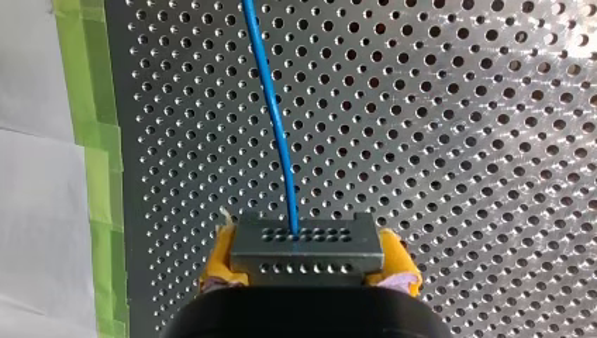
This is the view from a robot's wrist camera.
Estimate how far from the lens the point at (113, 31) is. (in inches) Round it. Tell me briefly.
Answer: Maybe 15in.
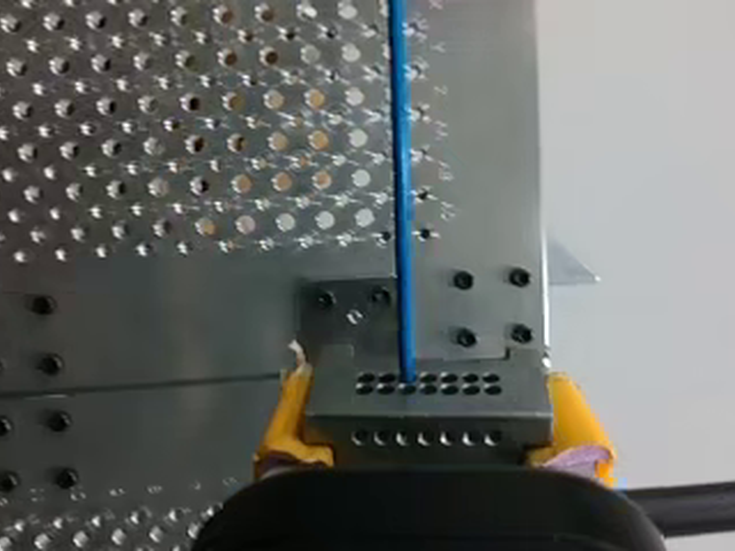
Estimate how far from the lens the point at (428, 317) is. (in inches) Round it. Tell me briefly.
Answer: Maybe 14in.
